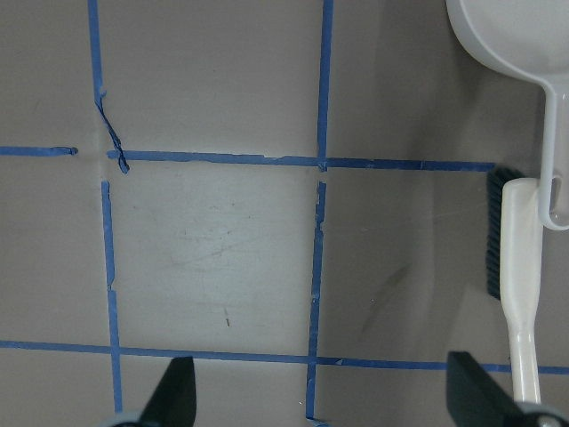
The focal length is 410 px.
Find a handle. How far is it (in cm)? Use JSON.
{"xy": [522, 229], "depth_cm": 40.0}
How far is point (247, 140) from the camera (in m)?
0.442
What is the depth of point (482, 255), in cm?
46.3
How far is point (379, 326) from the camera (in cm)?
48.6
